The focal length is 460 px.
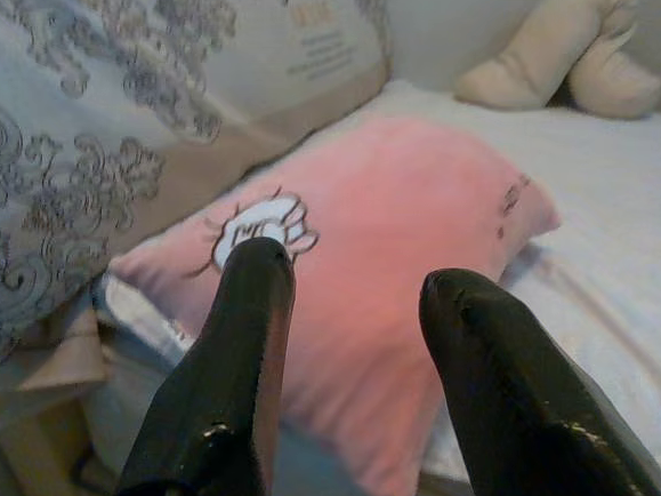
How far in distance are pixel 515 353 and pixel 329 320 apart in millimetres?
241

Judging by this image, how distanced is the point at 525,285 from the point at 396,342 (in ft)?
0.87

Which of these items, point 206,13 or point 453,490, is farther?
point 206,13

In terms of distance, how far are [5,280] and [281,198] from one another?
262 millimetres

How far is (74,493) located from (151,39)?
24.33 inches

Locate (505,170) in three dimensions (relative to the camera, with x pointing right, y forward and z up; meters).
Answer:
(0.170, 0.455, 0.075)

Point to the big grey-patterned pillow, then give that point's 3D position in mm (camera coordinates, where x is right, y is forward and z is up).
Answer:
(127, 97), at (-224, 504, 165)

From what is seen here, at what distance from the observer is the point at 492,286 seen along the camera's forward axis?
0.294 feet

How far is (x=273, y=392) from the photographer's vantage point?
72mm

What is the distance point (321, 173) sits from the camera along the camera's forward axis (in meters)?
0.40

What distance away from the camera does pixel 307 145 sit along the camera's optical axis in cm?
86.6

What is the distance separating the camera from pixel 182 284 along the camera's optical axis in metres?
0.34

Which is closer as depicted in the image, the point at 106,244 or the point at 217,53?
the point at 106,244

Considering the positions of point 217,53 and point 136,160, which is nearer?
point 136,160

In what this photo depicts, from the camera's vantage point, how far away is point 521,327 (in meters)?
0.07

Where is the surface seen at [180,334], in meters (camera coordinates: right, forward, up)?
(-0.111, 0.343, -0.064)

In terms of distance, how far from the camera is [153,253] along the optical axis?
0.36 meters

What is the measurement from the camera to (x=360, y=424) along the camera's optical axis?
0.29 metres
